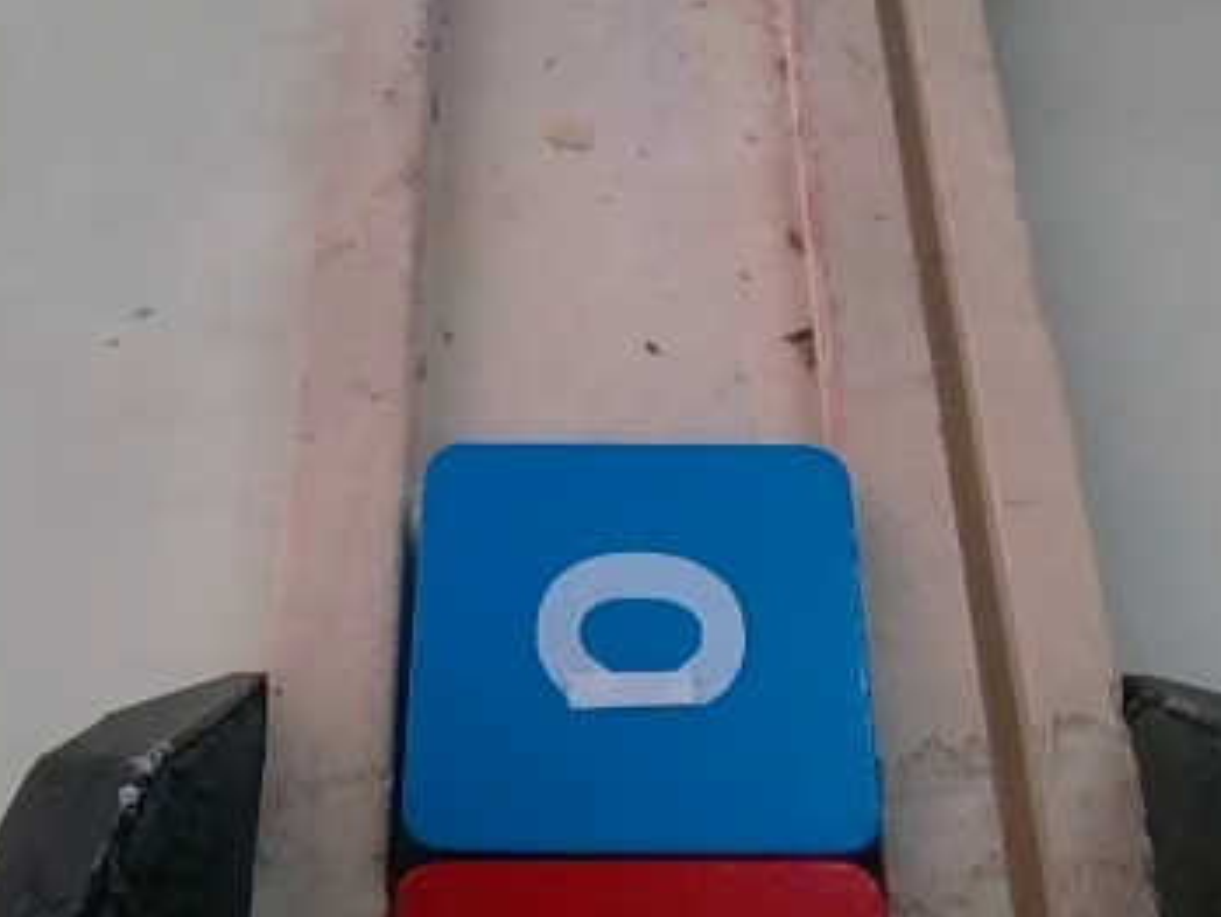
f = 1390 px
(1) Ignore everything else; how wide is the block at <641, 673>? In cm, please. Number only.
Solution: 3.1
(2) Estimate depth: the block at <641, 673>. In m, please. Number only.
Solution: 0.093
